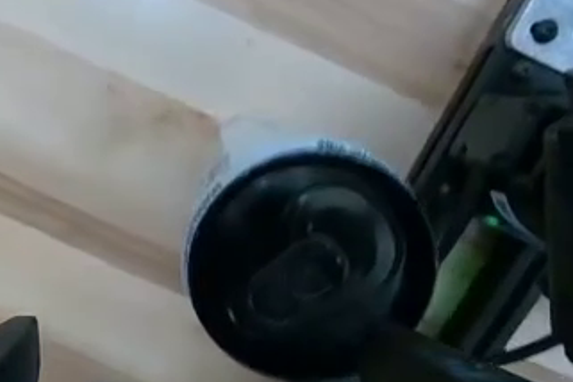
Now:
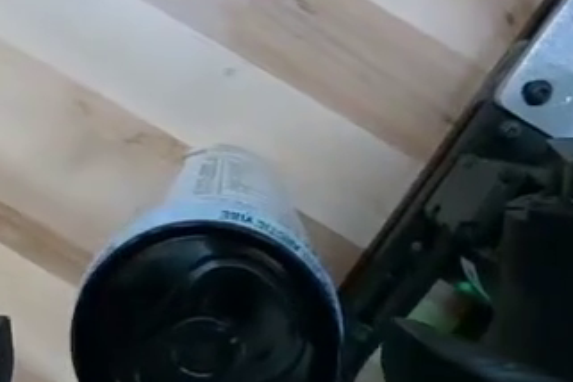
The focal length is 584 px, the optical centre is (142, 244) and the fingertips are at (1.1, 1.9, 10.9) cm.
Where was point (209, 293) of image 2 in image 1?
[313, 218]
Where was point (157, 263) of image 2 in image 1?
[263, 195]
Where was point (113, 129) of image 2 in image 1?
[141, 109]
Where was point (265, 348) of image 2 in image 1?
[367, 263]
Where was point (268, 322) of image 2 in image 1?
[368, 239]
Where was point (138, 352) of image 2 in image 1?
[250, 281]
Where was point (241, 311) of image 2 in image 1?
[343, 232]
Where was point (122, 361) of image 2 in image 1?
[234, 291]
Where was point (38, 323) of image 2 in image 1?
[84, 306]
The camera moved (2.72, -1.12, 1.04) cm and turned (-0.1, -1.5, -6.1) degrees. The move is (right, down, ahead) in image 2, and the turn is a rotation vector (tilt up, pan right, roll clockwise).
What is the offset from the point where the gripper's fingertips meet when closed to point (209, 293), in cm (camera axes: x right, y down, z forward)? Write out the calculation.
Same point in image 1: (313, 218)
Lens distortion: small
Corrected for the turn = (313, 218) rotated by (0.1, 1.5, 6.1) degrees = (332, 236)
Disparity in x = 332 - 209 = 123 px
Pixels from centre = 332 - 142 = 190 px
Depth = (focal length × move right - pixels from centre × move ahead) / disparity = (584 × 2.72 - 190 × 1.04) / 123 = (1588.48 - 197.6) / 123 = 1390.88 / 123 = 11.3 cm
Right of the camera = (x - centre x) × depth / focal length = (209 - 142) × 11.3 / 584 = 1.3 cm
Down from the camera = (y - centre y) × depth / focal length = (293 - 244) × 11.3 / 584 = 0.9 cm
Offset = (right, down, depth) - fingertips = (1.3, 0.9, 11.3) - (1.1, 1.9, 10.9) = (0.2, -1.0, 0.4) cm
Between the fingers? maybe
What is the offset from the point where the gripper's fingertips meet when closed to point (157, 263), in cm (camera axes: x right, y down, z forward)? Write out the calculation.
Same point in image 1: (263, 195)
Lens distortion: small
Corrected for the turn = (263, 195) rotated by (0.1, 1.5, 6.1) degrees = (284, 208)
Disparity in x = 284 - 157 = 127 px
Pixels from centre = 284 - 142 = 142 px
Depth = (focal length × move right - pixels from centre × move ahead) / disparity = (584 × 2.72 - 142 × 1.04) / 127 = (1588.48 - 147.68) / 127 = 1440.8 / 127 = 11.3 cm
Right of the camera = (x - centre x) × depth / focal length = (157 - 142) × 11.3 / 584 = 0.3 cm
Down from the camera = (y - centre y) × depth / focal length = (263 - 244) × 11.3 / 584 = 0.4 cm
Offset = (right, down, depth) - fingertips = (0.3, 0.4, 11.3) - (1.1, 1.9, 10.9) = (-0.8, -1.5, 0.4) cm
Between the fingers? maybe
